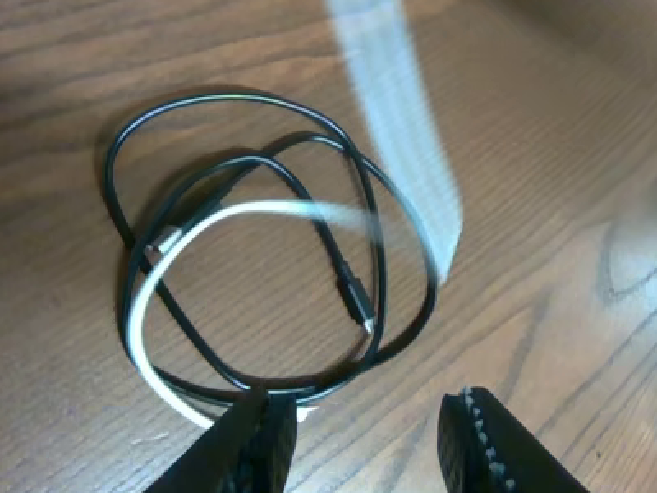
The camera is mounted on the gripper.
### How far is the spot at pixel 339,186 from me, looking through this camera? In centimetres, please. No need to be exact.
Depth: 28 cm.

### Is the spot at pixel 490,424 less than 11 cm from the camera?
Yep

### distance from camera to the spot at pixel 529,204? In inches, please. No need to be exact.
Estimated at 13 in.

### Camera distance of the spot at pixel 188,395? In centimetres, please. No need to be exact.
That's 23 cm.

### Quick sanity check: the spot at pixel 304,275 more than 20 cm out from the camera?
Yep

